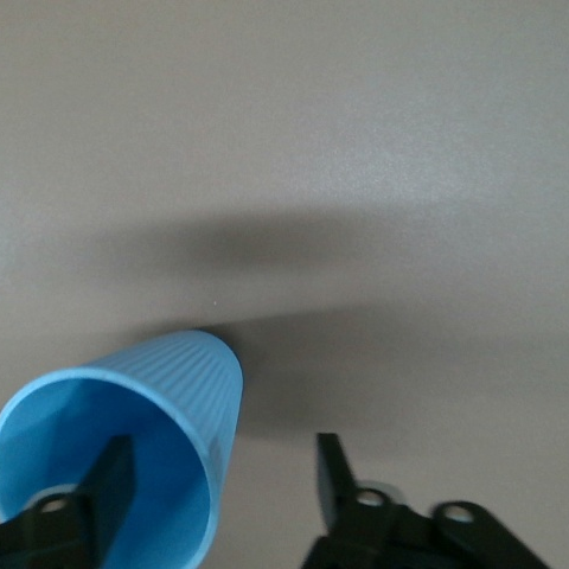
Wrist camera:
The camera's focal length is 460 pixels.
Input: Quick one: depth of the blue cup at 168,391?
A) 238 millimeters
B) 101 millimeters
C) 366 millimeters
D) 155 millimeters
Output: D
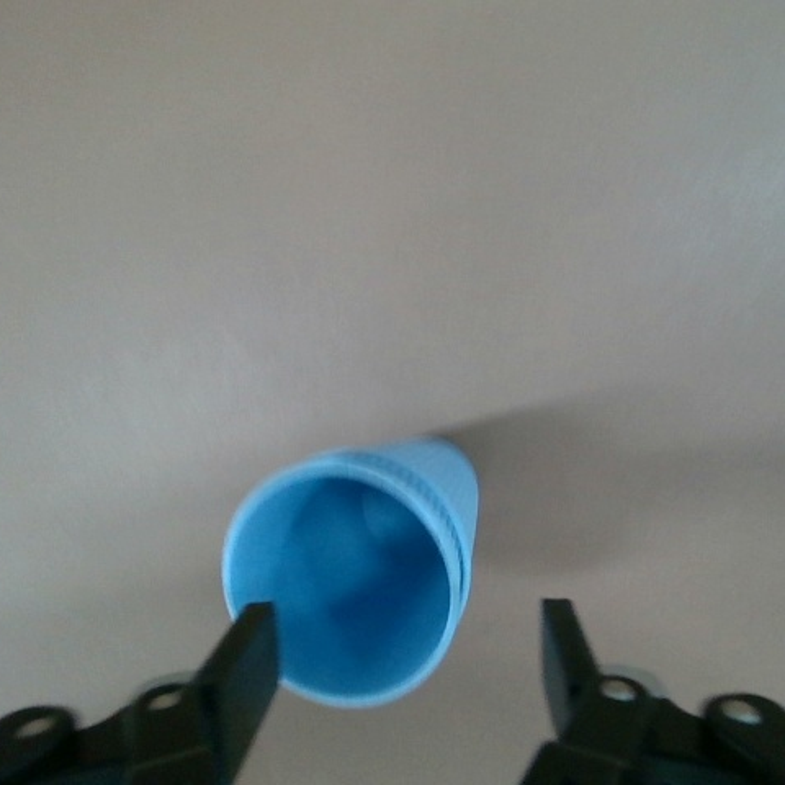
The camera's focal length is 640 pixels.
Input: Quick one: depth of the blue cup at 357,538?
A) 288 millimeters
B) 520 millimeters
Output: A
